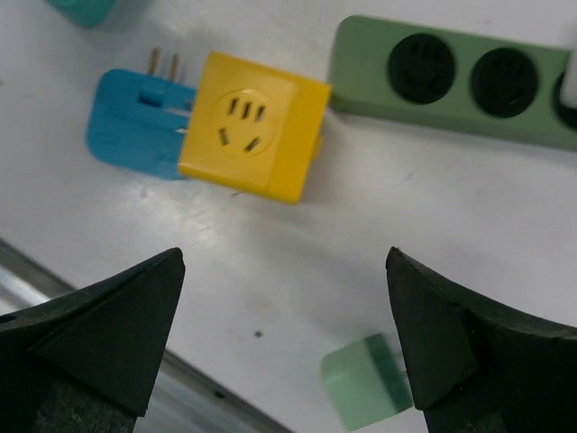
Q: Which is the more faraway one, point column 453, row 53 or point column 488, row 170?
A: Point column 488, row 170.
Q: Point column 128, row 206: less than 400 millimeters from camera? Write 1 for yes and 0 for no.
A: 1
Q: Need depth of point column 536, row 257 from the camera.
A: 221 millimeters.
